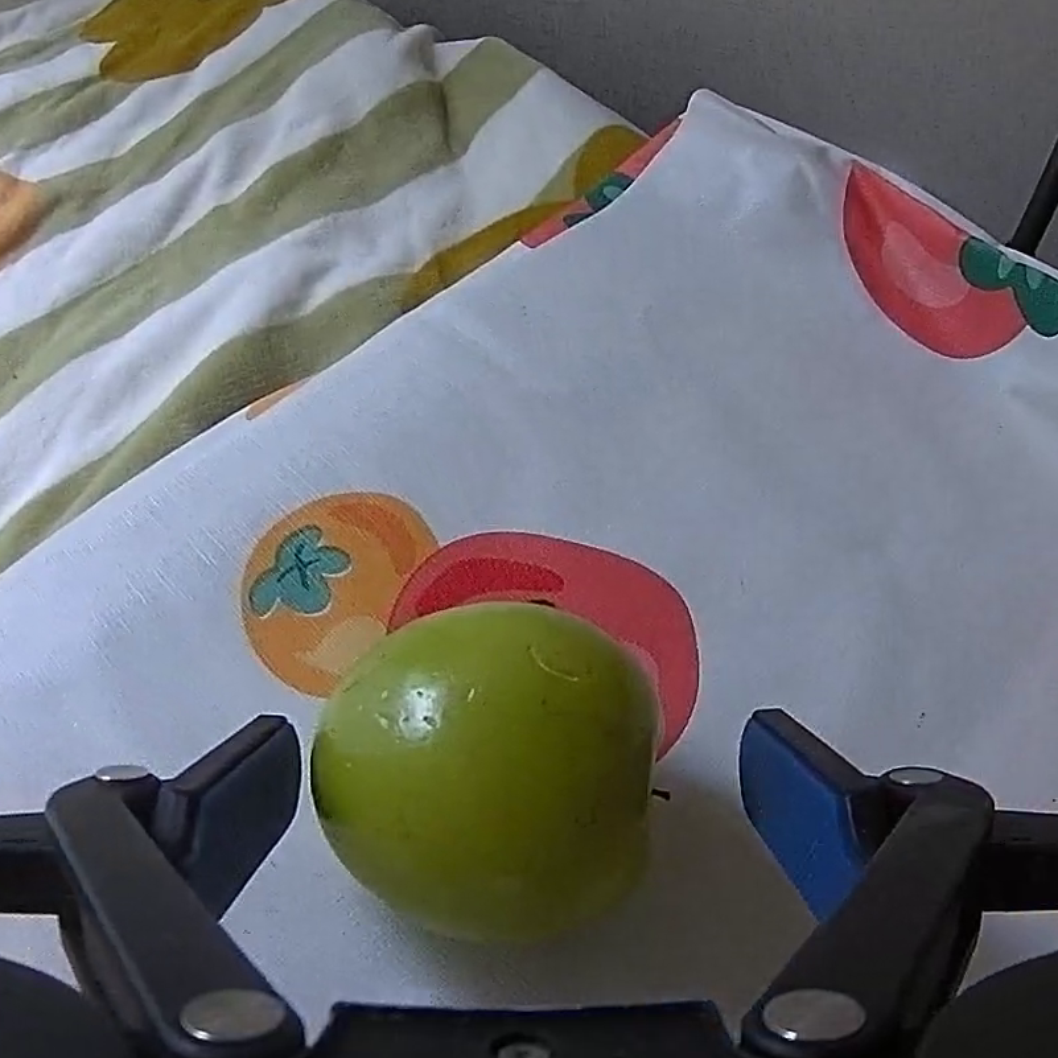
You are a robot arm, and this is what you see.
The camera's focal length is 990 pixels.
How broad is the green apple? -> about 4.9cm
